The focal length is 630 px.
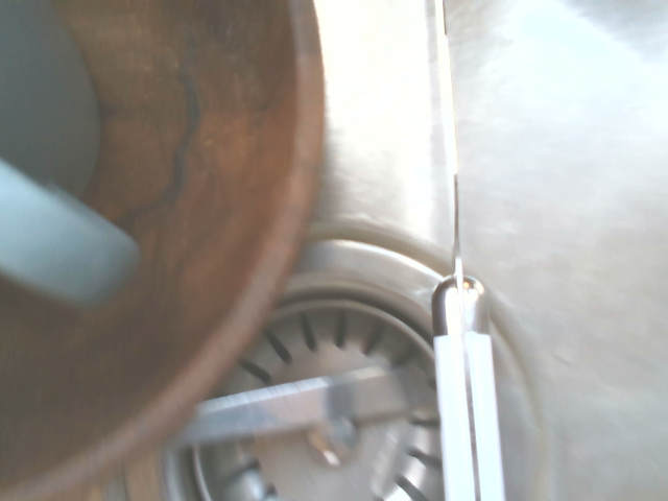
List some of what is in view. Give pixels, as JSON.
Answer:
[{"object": "knife", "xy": [468, 398]}, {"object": "drain strainer", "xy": [344, 438]}, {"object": "brown bowl", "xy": [209, 209]}]

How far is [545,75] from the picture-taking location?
175mm

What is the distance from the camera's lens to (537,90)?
0.572 feet

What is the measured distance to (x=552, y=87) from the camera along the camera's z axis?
0.571ft
